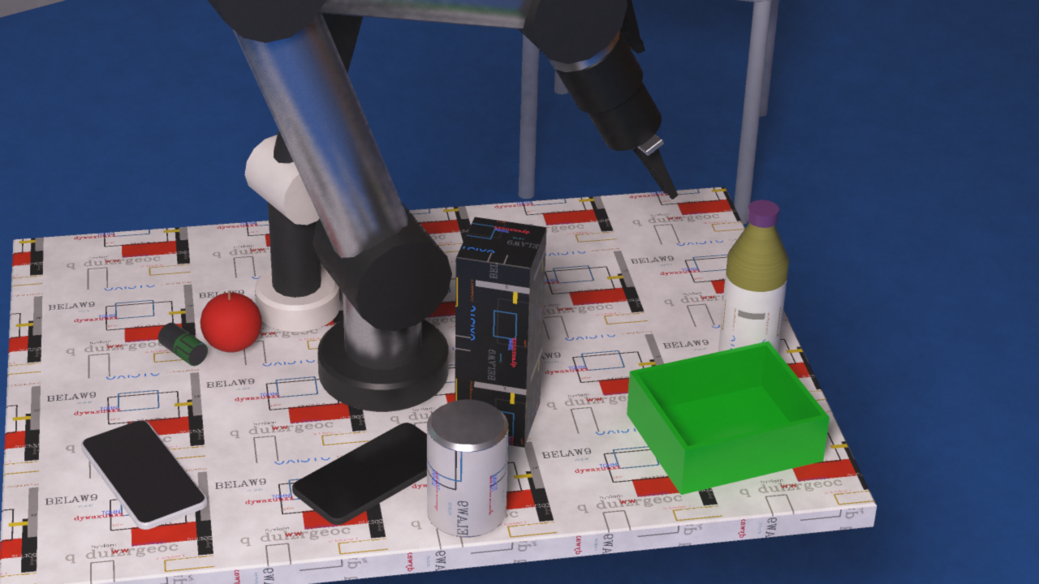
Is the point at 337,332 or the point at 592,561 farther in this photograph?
the point at 592,561

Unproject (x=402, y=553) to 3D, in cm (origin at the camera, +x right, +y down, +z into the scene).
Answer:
(-10.7, 24.0, 190.4)

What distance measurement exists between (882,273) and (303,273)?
5.223ft

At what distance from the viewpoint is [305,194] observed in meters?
2.083

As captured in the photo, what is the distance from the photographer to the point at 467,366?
198.6cm

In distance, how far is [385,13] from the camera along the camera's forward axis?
1.865 meters

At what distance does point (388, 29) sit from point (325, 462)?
7.481 ft

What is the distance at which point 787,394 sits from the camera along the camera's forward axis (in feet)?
6.753

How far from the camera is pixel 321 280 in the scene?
218.7cm

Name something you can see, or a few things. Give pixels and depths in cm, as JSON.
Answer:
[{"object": "phone", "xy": [144, 474], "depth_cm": 196.9}]

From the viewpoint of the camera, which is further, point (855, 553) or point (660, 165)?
point (855, 553)

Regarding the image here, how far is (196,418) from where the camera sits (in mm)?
2054

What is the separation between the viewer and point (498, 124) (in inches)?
152.73

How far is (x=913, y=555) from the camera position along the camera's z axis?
9.622ft

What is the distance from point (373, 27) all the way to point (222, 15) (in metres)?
2.450

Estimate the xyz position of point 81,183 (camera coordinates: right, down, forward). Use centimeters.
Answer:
(-77.4, -19.2, 367.7)

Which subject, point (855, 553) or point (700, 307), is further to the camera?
point (855, 553)

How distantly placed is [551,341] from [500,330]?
0.226m
